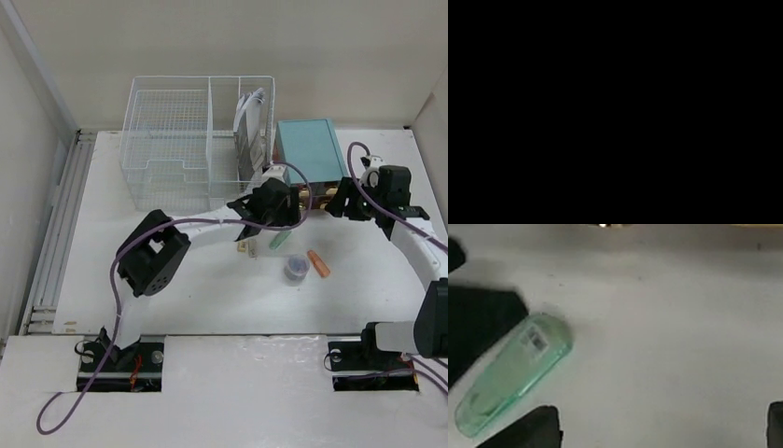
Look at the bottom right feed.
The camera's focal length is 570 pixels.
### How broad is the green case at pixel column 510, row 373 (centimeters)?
2.5cm

